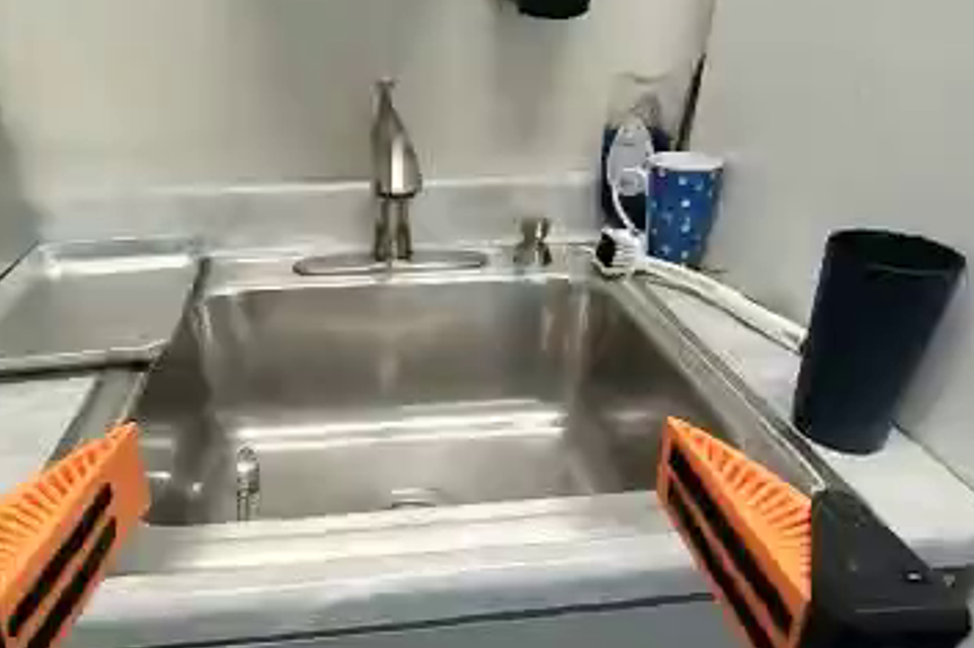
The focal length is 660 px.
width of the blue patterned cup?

3.2 inches.

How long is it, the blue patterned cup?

5.5 inches.

